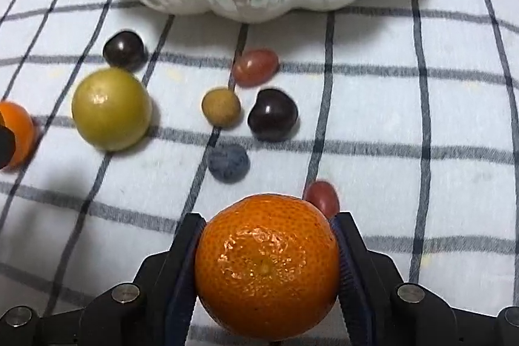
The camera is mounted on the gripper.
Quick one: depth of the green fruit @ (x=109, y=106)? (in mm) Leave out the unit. 189
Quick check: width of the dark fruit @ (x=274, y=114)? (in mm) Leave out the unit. 24
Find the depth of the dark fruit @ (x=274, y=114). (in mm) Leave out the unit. 200
